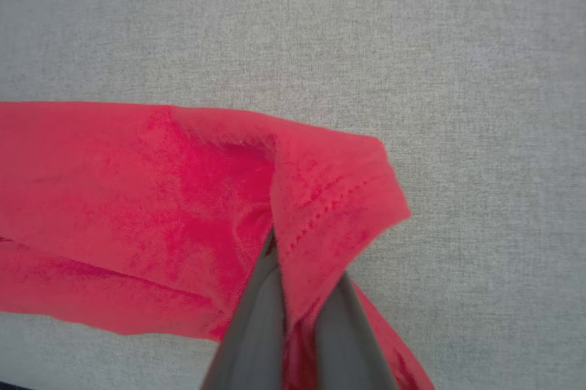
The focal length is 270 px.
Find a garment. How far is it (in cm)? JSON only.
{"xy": [99, 184], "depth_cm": 16.5}
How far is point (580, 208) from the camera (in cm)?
13.4
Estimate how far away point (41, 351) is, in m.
0.184
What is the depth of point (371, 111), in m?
0.149
